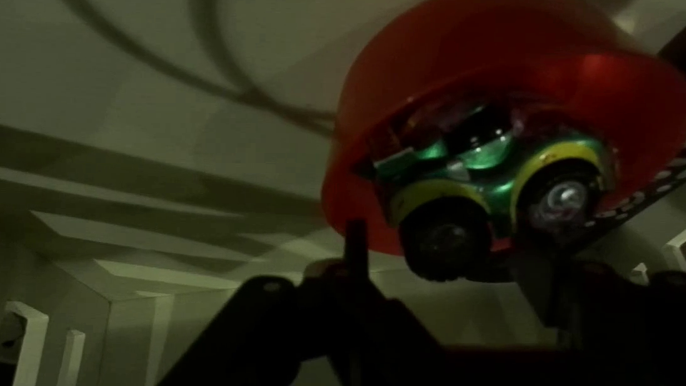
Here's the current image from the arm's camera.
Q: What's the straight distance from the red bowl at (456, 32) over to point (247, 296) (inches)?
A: That's roughly 3.4 inches.
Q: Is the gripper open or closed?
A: The gripper looks open, with a gap between its dark fingers.
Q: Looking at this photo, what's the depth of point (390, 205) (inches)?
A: 5.7 inches from the camera.
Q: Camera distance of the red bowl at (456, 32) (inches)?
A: 4.8 inches from the camera.
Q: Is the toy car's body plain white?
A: No, it's green and yellow.
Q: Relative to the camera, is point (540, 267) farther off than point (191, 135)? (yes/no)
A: No
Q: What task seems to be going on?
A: Apparently moving a toy car into or out of a red bowl
